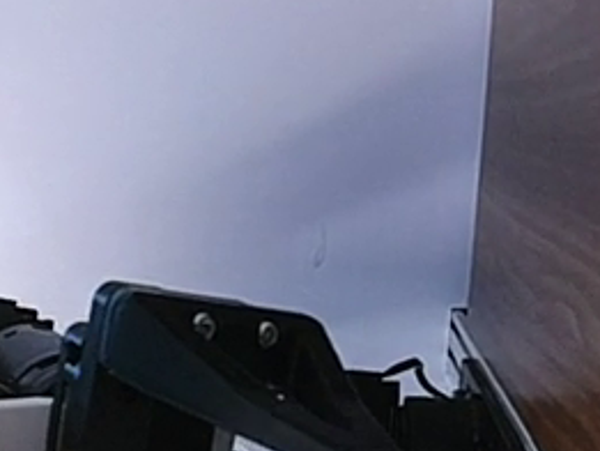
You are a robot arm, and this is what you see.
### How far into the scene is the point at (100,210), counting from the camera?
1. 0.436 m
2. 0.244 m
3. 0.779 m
3. 0.779 m

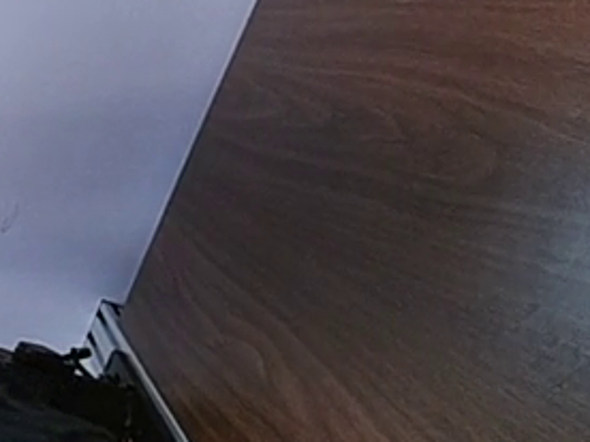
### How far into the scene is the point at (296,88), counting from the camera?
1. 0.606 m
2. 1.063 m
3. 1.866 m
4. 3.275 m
1. 0.606 m

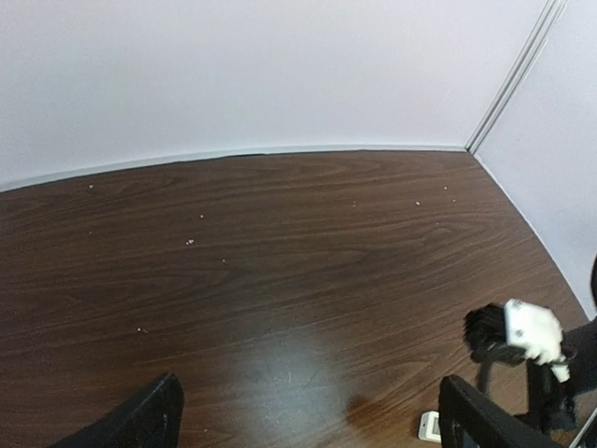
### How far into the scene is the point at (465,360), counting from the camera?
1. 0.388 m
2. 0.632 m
1. 0.388 m

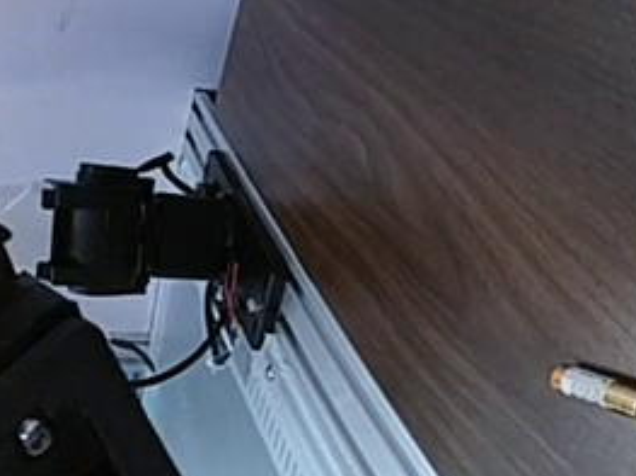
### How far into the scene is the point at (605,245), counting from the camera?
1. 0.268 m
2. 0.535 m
1. 0.268 m

